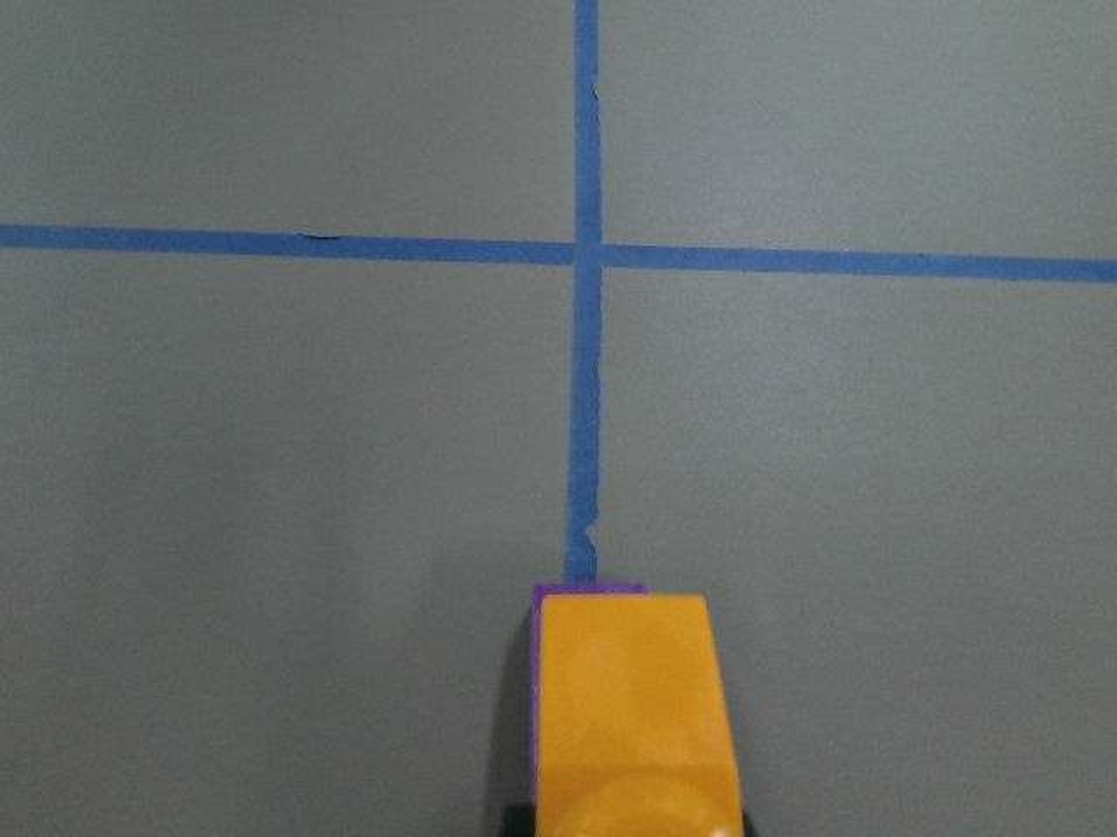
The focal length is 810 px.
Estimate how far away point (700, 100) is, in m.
0.32
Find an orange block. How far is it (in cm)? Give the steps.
Location: (637, 759)
Edges: (540, 715), (726, 715)
Size in the image = 726 - 540 = 186 px
True size: about 3.5 cm
Depth = focal length * true size / size in the image = 810 * 3.5 / 186 = 15.2 cm
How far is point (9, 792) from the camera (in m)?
0.21
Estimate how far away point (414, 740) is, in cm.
21.6
